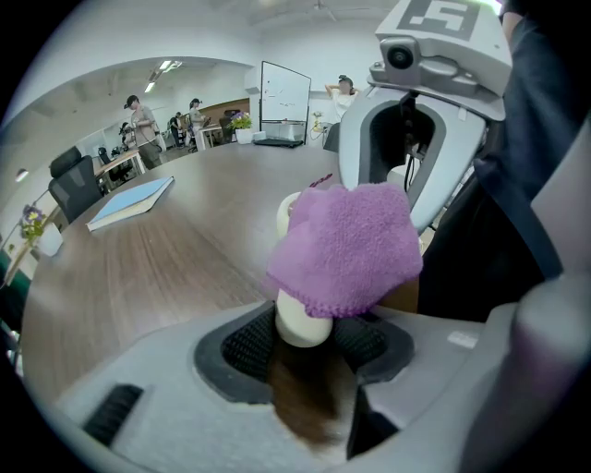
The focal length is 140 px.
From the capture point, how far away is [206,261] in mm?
129

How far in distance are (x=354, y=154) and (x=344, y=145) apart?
0.042ft

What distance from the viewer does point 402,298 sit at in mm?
115

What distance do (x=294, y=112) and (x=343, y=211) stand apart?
2.984m

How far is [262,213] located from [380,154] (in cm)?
15.9

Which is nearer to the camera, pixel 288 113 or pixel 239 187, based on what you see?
pixel 239 187

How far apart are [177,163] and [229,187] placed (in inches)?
14.48

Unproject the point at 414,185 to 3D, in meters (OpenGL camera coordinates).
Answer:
(0.078, 0.033, -0.078)

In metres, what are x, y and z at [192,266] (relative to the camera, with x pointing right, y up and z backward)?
(-0.112, -0.035, -0.122)

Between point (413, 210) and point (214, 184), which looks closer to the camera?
point (413, 210)

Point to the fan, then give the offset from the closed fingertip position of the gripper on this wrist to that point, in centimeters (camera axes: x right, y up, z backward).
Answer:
[302,318], offset (-0.7, 1.1, 4.7)

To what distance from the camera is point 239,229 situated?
0.548 ft

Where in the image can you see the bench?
(138, 269)

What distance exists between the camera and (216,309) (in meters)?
0.098

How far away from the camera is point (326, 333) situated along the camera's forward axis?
6.2cm

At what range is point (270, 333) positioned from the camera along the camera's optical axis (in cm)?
6.4

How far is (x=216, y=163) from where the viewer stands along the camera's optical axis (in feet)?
1.157

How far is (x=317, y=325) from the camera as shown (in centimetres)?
6.2

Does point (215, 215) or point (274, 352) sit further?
point (215, 215)
